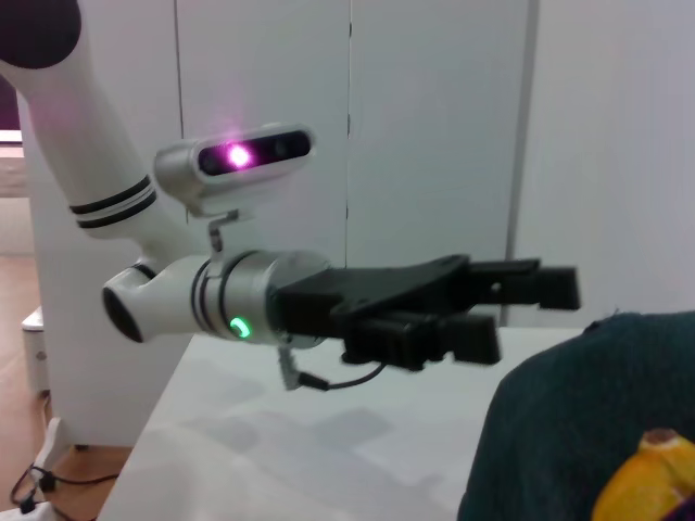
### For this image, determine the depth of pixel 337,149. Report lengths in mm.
1304 mm

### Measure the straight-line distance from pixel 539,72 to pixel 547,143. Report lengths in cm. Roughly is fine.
14 cm

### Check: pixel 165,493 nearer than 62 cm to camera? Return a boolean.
True

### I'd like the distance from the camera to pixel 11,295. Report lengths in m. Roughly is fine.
2.81 m

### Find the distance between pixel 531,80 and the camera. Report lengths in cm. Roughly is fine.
124 cm

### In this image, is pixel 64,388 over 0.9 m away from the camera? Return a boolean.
True

